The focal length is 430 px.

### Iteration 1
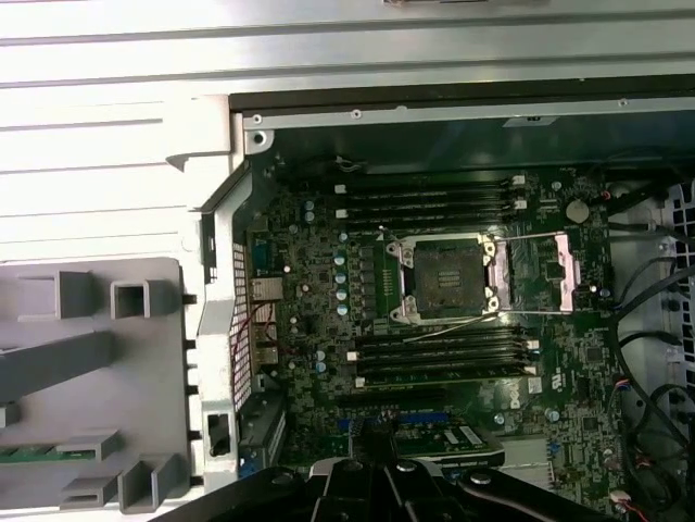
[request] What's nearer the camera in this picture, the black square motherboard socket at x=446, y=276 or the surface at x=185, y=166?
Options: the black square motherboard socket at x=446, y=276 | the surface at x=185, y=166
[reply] the surface at x=185, y=166
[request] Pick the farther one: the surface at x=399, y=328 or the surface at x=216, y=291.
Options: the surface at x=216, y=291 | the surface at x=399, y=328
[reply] the surface at x=399, y=328
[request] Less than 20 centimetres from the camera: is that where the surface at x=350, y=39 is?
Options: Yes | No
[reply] No
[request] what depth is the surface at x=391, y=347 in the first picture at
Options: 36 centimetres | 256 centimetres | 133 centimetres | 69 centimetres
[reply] 36 centimetres

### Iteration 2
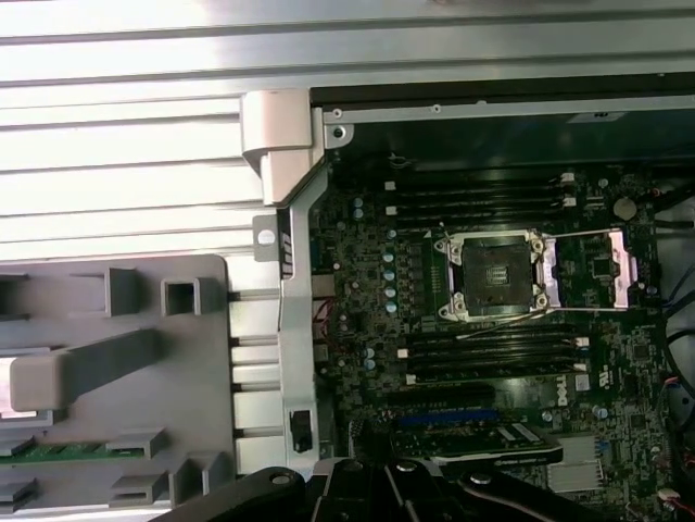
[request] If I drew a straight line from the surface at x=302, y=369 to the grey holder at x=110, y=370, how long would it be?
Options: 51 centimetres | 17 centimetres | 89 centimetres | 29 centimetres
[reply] 17 centimetres
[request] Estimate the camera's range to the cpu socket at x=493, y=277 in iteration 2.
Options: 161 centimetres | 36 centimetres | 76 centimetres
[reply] 36 centimetres
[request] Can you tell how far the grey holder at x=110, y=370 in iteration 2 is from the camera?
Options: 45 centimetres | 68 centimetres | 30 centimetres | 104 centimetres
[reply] 30 centimetres

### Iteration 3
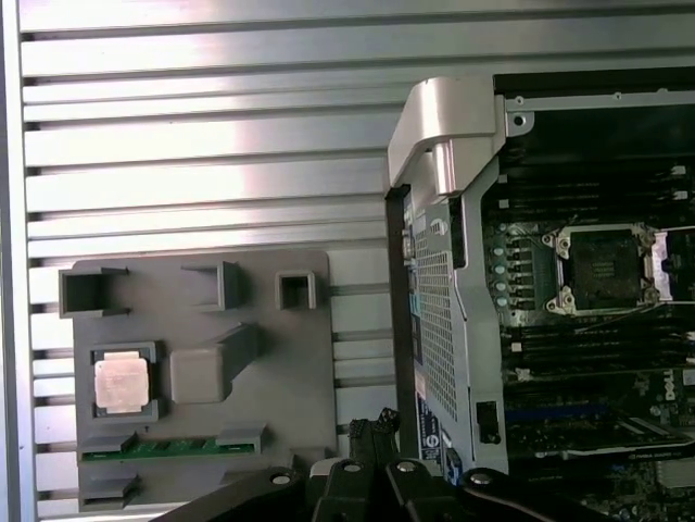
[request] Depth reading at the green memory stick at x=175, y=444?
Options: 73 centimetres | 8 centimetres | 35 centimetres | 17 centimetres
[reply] 35 centimetres
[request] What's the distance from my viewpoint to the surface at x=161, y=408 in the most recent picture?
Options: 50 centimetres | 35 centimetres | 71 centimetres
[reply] 35 centimetres
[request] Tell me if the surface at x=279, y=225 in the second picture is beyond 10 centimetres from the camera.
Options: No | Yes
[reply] Yes
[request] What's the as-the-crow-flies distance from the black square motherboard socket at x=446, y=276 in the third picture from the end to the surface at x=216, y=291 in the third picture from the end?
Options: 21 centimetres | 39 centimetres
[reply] 21 centimetres
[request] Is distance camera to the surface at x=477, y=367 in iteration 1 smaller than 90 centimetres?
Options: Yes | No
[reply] Yes
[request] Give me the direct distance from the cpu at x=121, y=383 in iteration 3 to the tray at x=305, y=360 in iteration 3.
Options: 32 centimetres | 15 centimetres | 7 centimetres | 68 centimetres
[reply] 15 centimetres
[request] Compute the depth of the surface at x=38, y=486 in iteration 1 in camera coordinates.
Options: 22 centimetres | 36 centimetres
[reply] 36 centimetres
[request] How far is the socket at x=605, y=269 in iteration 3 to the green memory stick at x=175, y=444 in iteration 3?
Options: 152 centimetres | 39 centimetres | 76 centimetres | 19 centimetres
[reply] 39 centimetres
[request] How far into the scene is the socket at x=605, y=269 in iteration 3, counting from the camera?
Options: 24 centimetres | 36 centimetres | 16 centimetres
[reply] 36 centimetres
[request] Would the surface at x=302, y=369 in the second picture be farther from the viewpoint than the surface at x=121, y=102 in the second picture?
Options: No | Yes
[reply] No
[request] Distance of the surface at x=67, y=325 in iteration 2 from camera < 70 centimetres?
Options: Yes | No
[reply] Yes
